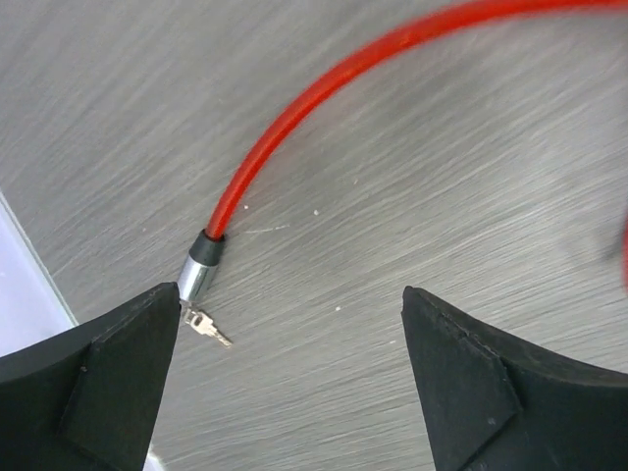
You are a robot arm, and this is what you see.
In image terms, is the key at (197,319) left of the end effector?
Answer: yes
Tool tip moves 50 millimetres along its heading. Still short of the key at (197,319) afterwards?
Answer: yes
